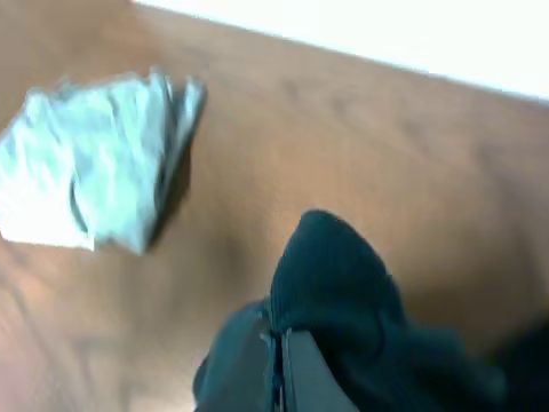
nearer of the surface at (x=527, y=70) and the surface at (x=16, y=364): The surface at (x=527, y=70)
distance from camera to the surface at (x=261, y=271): 45.7 centimeters
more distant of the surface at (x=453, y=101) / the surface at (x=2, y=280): The surface at (x=2, y=280)
